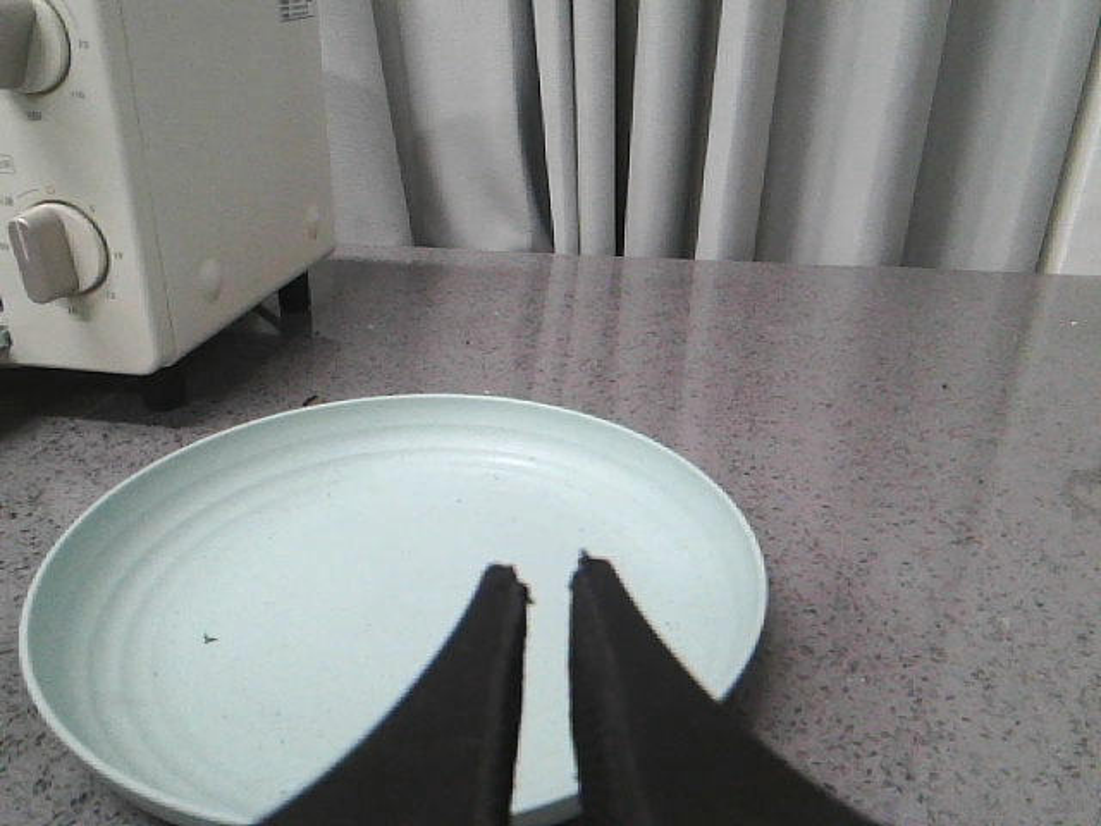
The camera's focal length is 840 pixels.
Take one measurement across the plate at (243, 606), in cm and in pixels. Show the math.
True span ~ 18.7 cm
Edges: (24, 610), (764, 610)
Span in the image = 764 - 24 = 740 px
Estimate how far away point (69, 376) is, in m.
0.406
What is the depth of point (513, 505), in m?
0.305
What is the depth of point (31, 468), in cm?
32.7
